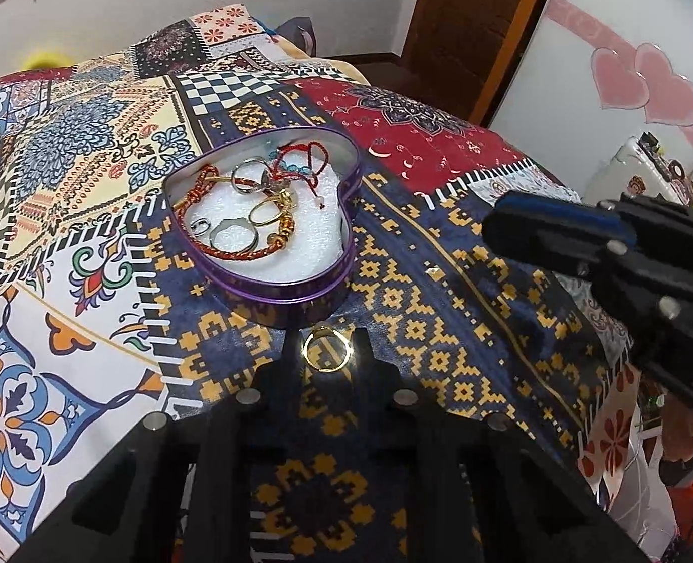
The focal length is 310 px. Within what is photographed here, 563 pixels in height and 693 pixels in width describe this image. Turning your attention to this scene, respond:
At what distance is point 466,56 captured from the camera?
1310mm

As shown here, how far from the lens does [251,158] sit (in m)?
0.151

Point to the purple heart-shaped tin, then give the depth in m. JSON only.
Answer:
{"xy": [322, 289], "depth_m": 0.111}

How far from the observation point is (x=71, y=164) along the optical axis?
0.481 feet

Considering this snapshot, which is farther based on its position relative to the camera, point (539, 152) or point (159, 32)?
point (539, 152)

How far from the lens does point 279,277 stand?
0.357 feet

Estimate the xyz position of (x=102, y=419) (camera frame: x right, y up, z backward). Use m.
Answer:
(-0.101, -0.061, -0.090)

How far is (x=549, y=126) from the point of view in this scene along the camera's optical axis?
78.5 cm

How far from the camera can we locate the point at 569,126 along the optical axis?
28.27 inches

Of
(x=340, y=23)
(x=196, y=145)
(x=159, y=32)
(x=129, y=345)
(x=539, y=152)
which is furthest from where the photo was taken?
(x=340, y=23)

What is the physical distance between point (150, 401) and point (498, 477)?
124 mm

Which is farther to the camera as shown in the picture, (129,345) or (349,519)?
(129,345)

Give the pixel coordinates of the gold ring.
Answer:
(326, 348)

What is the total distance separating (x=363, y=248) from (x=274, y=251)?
4.8cm

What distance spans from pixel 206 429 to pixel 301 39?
4.720ft

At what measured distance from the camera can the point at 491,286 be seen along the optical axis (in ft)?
0.464

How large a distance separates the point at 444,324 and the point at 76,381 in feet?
0.568

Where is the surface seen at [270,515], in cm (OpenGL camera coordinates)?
(-2.6, -8.6, -8.7)

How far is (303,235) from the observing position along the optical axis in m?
0.125
